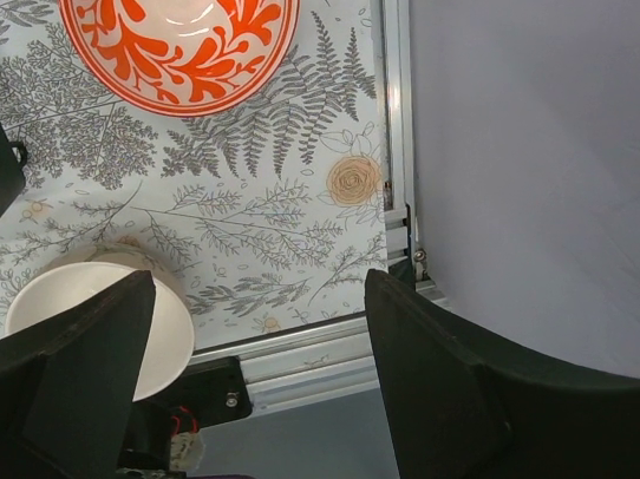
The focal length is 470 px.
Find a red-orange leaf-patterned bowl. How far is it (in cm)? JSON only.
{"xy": [180, 19], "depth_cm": 26.4}
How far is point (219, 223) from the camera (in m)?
0.343
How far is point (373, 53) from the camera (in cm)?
30.4
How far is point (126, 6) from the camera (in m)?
0.254
